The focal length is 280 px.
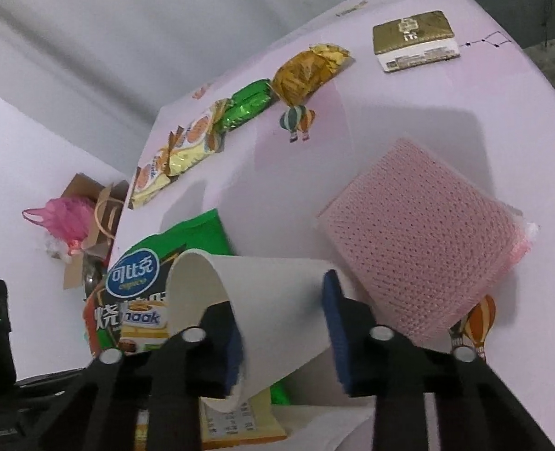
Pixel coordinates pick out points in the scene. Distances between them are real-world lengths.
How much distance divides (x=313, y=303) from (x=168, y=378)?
67 millimetres

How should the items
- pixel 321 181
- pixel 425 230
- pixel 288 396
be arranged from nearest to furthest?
pixel 425 230 < pixel 288 396 < pixel 321 181

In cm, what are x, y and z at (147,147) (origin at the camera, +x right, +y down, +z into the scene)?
(-26.6, -15.6, 51.8)

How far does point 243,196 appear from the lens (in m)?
0.263

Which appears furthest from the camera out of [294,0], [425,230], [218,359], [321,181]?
[294,0]

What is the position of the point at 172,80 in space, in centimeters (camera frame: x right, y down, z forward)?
(-39.9, -53.9, 91.2)

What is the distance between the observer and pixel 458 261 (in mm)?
114

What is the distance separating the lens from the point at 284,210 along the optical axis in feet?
0.741

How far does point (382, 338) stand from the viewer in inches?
2.92

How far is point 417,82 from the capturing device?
19.1cm

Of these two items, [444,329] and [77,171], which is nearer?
[444,329]

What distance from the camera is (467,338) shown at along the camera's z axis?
115 mm

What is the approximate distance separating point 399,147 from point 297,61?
6.01 inches

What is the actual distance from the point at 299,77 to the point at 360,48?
8.2cm

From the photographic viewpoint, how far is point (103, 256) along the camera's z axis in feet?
3.317

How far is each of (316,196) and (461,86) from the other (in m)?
0.148

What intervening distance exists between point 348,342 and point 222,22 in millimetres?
957

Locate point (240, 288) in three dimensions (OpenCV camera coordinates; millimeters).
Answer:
(-13, 22, 96)

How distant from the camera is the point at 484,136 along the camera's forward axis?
145 mm

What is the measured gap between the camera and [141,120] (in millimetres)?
1088

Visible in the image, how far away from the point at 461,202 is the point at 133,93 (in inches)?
46.48

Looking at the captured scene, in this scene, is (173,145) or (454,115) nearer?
(454,115)
